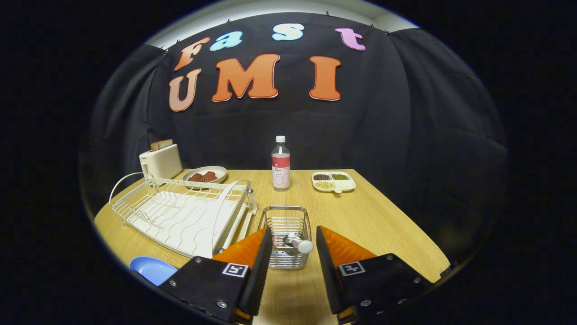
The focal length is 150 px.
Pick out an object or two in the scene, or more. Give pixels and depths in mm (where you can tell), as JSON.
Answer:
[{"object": "wooden table", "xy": [360, 217], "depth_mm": 345}, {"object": "metal wire basket", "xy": [286, 225]}, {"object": "white toaster", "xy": [160, 163]}, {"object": "white wire dish rack", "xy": [180, 212]}, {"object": "clear water bottle", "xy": [281, 164]}, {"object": "blue plate", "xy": [153, 270]}]

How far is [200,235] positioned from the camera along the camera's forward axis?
0.24 meters

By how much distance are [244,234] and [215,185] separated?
6.40 inches

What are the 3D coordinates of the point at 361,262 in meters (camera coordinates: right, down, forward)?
(0.042, 0.066, 0.065)

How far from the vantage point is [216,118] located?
0.64 m

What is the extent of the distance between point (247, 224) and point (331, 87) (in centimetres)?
71.0

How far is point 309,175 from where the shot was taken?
57.8 cm

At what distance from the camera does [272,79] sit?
570 mm

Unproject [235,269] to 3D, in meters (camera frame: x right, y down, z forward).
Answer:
(-0.034, 0.069, 0.063)

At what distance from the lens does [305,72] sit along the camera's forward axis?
55.6 centimetres

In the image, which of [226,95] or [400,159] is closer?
[226,95]

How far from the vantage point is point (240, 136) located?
0.67 metres

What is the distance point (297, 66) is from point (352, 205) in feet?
2.34

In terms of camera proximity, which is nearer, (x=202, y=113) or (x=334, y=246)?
(x=334, y=246)

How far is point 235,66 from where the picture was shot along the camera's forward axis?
0.53m

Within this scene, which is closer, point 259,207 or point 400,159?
point 259,207

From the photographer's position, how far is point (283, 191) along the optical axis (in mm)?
464

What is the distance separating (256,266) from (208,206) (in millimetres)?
333
